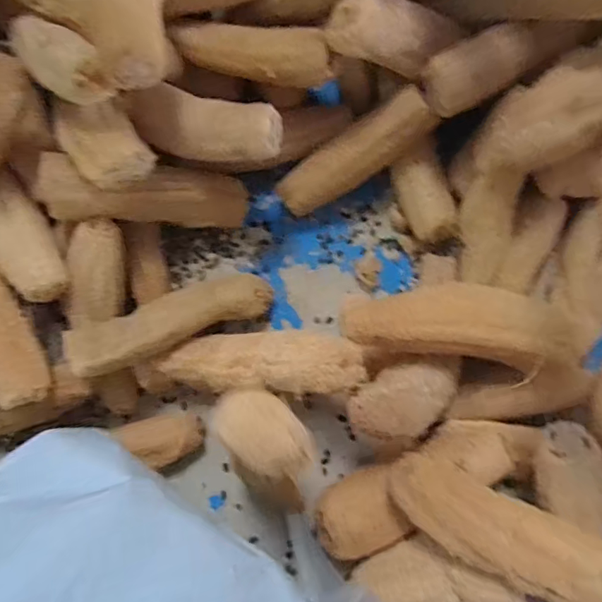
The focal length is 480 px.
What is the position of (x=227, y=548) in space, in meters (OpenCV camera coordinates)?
(-0.053, 0.180, 0.371)

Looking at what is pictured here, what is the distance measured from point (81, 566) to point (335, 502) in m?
0.260

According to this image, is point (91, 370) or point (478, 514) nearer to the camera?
point (478, 514)

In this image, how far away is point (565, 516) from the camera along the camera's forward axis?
0.489m

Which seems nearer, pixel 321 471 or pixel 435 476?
pixel 435 476

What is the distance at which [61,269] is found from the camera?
581mm

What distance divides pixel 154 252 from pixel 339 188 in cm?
25.2

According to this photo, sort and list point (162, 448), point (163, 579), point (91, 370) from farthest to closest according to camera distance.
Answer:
point (162, 448) > point (91, 370) > point (163, 579)

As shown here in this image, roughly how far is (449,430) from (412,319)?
6.08 inches

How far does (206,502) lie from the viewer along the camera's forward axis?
2.070ft

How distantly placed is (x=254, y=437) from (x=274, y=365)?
0.160 m

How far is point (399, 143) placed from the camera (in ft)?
1.857

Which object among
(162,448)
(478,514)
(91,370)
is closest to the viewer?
(478,514)

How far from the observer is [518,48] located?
1.700 feet

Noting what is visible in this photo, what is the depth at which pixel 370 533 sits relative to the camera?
0.520 meters

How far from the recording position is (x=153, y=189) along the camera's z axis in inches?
22.38

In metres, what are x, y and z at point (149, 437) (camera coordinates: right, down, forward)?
(-0.174, 0.157, 0.586)

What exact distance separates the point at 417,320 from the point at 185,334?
273 mm

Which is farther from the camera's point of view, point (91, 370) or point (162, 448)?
point (162, 448)

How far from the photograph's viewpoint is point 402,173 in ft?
2.025

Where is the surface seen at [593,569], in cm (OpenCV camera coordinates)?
(26.7, 24.4, 44.4)

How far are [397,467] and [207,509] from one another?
0.270 metres

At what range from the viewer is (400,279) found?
0.652m
